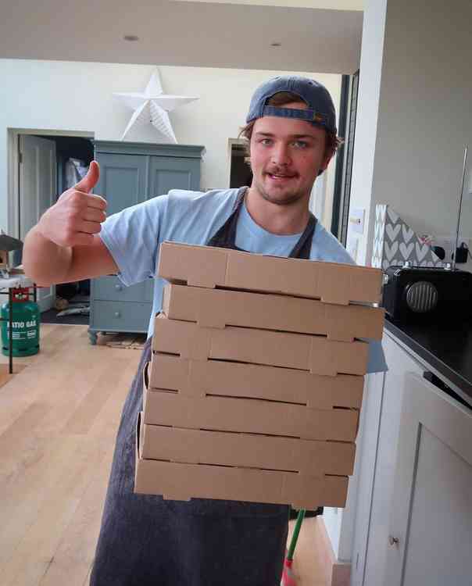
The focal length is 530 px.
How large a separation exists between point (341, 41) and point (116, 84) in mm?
2914

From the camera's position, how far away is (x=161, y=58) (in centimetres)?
345

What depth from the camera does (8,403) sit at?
3430 mm

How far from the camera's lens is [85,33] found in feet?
9.84

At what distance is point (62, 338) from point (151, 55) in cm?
279

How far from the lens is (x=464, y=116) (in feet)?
6.30

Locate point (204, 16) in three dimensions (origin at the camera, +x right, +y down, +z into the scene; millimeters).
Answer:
(-157, -1374, 2625)

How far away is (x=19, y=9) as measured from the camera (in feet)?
8.68

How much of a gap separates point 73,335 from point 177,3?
3482 mm

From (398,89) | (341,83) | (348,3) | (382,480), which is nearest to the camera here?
(382,480)

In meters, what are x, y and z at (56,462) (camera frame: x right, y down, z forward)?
(-0.93, 0.88, 2.73)

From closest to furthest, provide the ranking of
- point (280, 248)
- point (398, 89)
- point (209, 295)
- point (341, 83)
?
point (209, 295) < point (280, 248) < point (398, 89) < point (341, 83)

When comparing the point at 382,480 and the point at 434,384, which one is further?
the point at 382,480

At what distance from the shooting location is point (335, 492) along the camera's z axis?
935 millimetres

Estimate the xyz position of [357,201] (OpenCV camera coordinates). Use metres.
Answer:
(0.49, -0.36, 2.11)

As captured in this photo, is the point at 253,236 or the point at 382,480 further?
the point at 382,480

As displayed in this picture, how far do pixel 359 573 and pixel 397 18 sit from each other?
6.33ft

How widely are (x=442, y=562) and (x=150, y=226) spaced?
0.89 meters

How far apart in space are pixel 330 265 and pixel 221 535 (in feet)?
2.28

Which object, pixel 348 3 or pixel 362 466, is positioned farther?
pixel 348 3

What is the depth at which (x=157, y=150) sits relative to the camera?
15.6ft

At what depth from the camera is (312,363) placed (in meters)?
0.88

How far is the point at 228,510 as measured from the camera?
1.14 m
